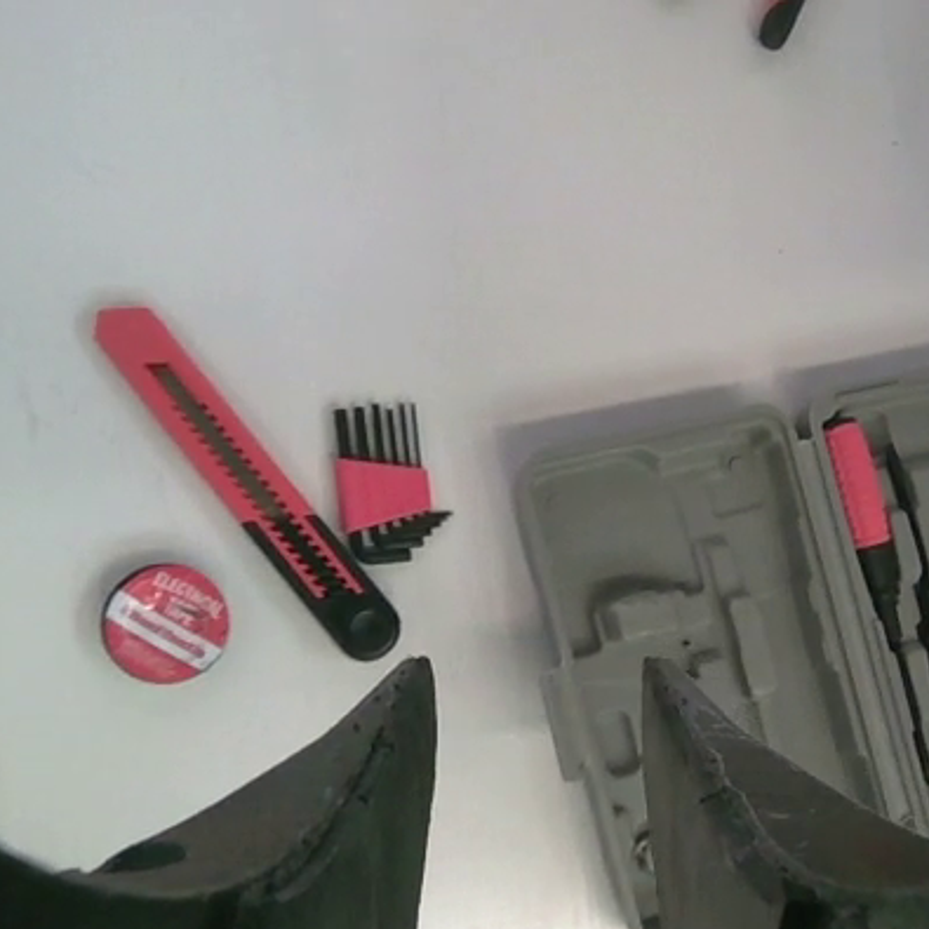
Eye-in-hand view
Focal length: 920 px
<question>Would a gripper nudging the round red disc straight to the image's closest side edge push it right or left?</question>
<answer>Left.</answer>
<question>Which way should the round red disc be pushed to move it toward the middle of the photo, right or left?</question>
<answer>Right.</answer>
